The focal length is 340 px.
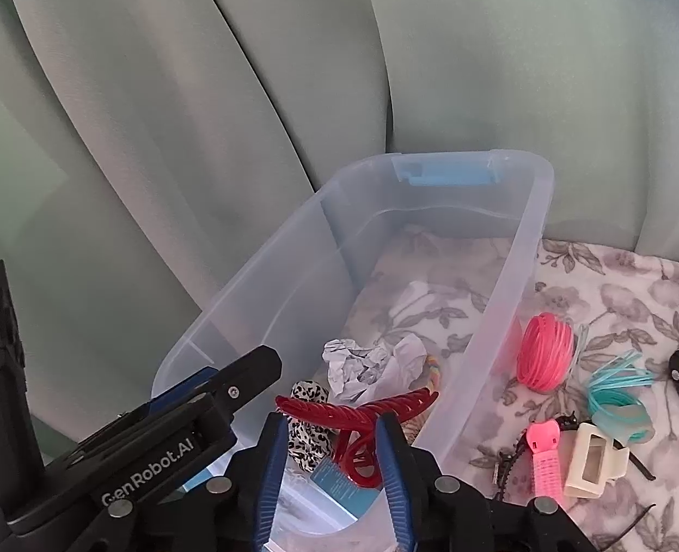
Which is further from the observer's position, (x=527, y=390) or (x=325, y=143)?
(x=325, y=143)

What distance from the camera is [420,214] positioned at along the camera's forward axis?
34.3 centimetres

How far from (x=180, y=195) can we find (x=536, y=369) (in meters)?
0.343

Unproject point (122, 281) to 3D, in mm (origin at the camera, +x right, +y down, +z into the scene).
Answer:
(-232, -3, 306)

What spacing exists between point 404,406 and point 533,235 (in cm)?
14.6

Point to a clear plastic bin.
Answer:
(502,298)

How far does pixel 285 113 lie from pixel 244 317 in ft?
0.707

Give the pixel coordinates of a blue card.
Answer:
(342, 486)

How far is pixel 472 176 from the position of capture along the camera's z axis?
272 mm

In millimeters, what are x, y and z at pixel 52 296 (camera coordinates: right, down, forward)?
(-295, 5, 250)

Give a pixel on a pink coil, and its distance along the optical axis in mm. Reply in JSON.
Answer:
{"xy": [543, 353], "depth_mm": 218}

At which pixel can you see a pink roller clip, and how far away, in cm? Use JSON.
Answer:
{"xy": [546, 456], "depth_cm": 18.4}

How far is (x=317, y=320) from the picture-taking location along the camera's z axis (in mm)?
332

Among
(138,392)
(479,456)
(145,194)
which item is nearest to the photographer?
(479,456)

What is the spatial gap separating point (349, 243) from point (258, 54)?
0.224 m

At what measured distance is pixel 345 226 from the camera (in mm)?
342

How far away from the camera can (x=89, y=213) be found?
0.865ft

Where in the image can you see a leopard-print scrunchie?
[309,429]

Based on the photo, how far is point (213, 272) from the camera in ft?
1.005

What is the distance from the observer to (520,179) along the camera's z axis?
0.777ft

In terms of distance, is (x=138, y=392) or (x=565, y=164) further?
(x=138, y=392)

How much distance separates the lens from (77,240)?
0.263 meters
